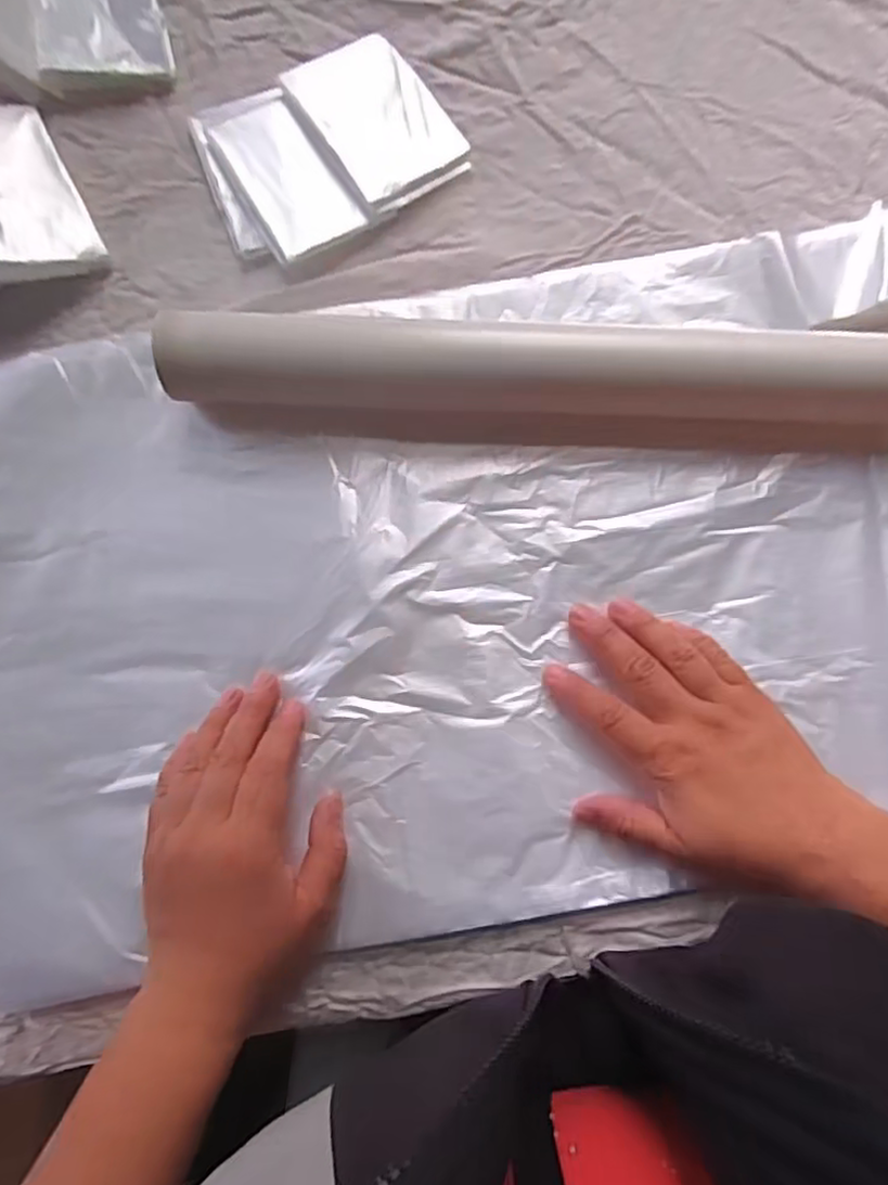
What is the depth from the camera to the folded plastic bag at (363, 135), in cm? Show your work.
Opposite edges: (327, 53), (428, 192)
True size parallel to the image plane ≈ 9.0 cm
Size in pixels = √((428 − 327)² + (192 − 53)²) = 172 px
Focal length ≈ 710 px
Distance = focal length × true size ÷ size in pixels = 710 × 9.0 ÷ 172 = 37.2 cm
